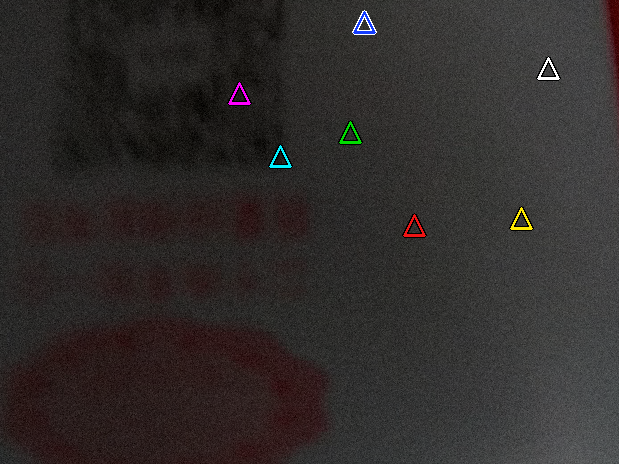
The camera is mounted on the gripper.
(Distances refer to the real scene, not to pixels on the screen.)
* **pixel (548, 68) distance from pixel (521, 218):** 0.01m
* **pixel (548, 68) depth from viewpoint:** 0.05m
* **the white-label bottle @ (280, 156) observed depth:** 0.05m
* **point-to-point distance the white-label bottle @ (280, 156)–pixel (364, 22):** 0.01m
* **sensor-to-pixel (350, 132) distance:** 0.05m
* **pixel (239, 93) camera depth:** 0.05m
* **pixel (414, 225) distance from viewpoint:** 0.05m
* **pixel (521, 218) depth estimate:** 0.05m
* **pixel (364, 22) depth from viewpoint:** 0.05m
